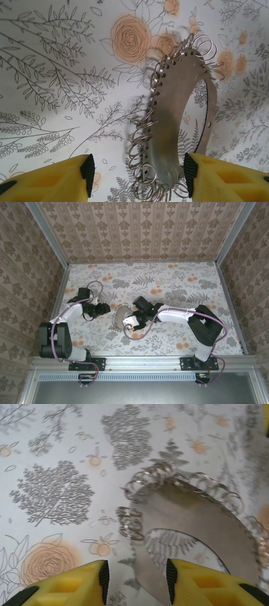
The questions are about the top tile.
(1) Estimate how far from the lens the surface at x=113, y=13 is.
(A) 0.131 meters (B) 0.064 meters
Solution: (A) 0.131 meters
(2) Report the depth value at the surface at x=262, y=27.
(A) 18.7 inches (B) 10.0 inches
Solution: (B) 10.0 inches
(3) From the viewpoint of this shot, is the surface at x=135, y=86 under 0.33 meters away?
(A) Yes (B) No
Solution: (A) Yes
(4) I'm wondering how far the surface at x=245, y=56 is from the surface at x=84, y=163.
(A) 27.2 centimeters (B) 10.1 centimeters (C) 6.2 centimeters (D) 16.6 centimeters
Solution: (A) 27.2 centimeters
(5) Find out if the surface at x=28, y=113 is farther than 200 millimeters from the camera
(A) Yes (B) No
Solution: (B) No
